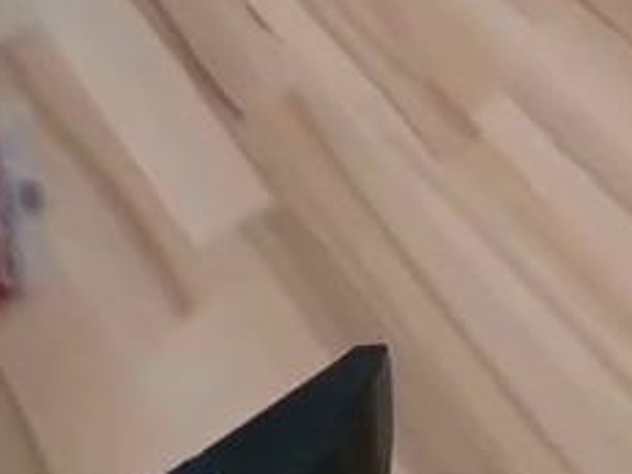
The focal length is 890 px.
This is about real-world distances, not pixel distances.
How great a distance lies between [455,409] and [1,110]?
0.925 feet

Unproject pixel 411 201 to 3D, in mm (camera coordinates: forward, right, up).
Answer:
(410, 45, 16)

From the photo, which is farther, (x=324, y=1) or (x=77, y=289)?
(x=324, y=1)

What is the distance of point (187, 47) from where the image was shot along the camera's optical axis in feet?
1.593

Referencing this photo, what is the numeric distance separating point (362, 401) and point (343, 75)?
0.380 meters

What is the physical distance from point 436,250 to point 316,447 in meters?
0.323

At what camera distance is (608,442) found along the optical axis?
336mm

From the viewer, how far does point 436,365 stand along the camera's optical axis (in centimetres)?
36.8

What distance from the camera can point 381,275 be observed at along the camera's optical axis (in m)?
0.395

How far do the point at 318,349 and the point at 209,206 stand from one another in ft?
0.304

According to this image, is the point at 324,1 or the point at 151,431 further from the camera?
the point at 324,1

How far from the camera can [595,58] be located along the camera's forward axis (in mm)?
430

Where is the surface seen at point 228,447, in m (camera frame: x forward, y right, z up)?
(0.079, -0.007, -0.018)

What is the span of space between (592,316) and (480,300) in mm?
49

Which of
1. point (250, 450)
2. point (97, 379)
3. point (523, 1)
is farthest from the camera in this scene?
point (523, 1)

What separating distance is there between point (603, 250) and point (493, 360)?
0.071 m

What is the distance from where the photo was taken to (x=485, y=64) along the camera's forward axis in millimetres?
441

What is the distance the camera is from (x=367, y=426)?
9.0 cm

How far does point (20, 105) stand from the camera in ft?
1.599

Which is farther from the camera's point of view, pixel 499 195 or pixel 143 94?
pixel 143 94

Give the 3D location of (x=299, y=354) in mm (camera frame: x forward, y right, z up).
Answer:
(385, -5, -50)

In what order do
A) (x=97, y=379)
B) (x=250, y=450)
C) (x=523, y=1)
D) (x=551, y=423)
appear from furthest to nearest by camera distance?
(x=523, y=1) → (x=97, y=379) → (x=551, y=423) → (x=250, y=450)

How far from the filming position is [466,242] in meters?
0.394
